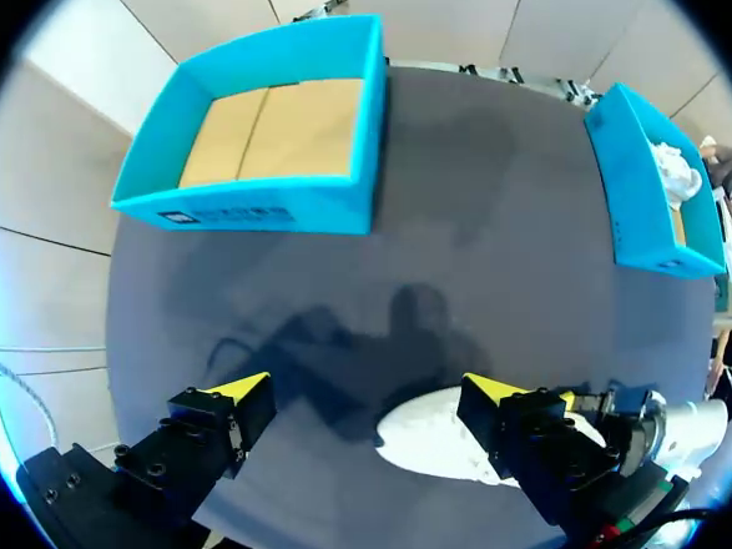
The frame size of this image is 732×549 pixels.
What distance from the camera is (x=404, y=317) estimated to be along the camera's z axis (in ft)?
1.037

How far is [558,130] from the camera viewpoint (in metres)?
0.325

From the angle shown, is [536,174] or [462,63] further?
[462,63]

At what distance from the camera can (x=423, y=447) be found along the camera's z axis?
0.231 meters

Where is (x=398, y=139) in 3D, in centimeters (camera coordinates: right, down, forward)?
(4.7, -19.7, 34.7)

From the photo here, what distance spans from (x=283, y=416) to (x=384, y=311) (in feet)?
0.665

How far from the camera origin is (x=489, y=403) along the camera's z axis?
0.076m

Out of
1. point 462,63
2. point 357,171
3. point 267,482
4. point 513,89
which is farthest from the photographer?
point 462,63

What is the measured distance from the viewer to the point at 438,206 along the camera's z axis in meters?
0.329

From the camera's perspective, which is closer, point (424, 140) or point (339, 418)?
point (339, 418)

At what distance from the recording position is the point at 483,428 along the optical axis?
76 mm

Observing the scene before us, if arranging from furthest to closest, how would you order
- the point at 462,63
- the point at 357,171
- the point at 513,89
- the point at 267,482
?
the point at 462,63 > the point at 513,89 > the point at 267,482 > the point at 357,171

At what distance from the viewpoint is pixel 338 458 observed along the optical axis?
299mm

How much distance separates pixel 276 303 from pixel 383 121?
0.308m

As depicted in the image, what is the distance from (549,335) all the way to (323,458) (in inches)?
14.03

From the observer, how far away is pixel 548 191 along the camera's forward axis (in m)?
0.316

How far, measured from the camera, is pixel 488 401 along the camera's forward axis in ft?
0.254

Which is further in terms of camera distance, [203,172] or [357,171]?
[203,172]

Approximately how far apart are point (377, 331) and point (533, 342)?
0.694ft

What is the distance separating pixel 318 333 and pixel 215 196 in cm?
20.3

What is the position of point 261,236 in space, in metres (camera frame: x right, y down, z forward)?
(-0.147, -0.054, 0.348)

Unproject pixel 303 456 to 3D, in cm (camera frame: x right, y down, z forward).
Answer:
(-8.9, 25.7, 30.4)

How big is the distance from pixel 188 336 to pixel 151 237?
0.213 meters
